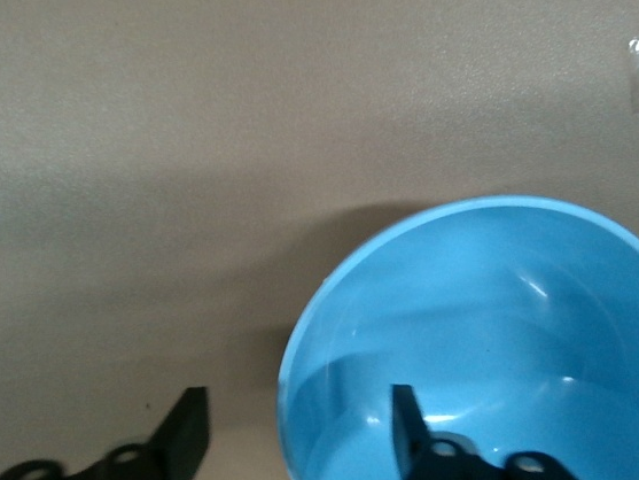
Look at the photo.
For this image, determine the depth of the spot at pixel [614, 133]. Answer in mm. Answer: 173 mm or so.
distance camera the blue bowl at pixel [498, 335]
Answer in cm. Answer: About 18 cm.
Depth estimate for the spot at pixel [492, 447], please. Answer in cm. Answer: Approximately 18 cm.
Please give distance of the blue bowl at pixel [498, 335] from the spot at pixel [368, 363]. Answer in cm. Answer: Somewhere around 5 cm.
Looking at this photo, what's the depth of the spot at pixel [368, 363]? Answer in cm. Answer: Roughly 18 cm.
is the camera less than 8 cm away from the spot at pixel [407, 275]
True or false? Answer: False.
